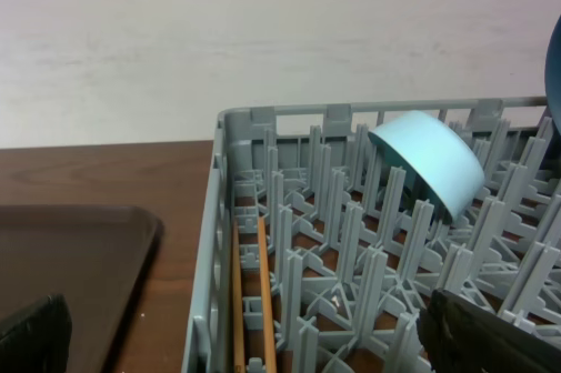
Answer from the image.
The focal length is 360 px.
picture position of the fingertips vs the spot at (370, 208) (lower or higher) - lower
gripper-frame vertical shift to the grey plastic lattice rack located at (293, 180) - down by 10.7 cm
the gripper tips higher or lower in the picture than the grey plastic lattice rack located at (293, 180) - lower
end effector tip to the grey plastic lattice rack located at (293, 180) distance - 37.4 cm
